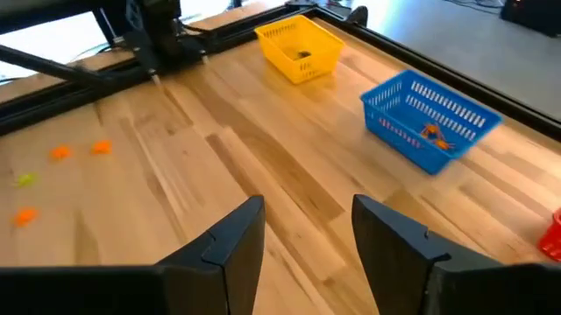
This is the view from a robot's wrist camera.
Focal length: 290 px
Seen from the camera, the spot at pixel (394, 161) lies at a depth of 40 cm.
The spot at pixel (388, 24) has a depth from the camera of 246 cm.
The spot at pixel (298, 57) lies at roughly 59 cm from the camera.
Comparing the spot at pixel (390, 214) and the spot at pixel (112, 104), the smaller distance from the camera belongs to the spot at pixel (390, 214).
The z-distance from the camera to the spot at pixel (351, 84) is 52 cm.
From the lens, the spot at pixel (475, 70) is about 197 cm away.
